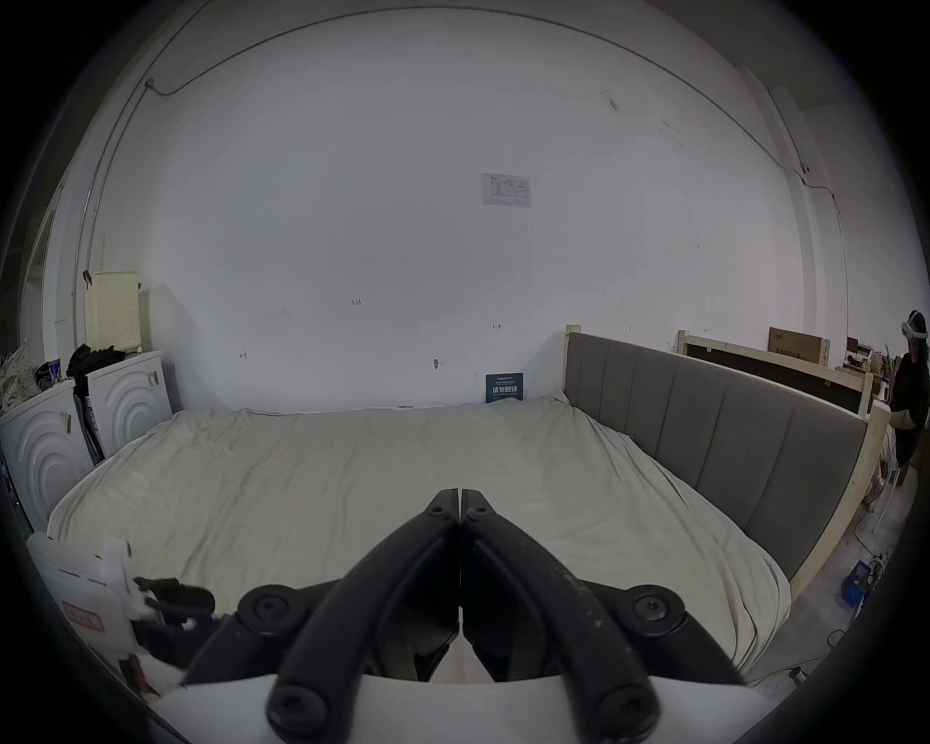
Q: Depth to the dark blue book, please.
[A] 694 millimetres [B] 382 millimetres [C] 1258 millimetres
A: C
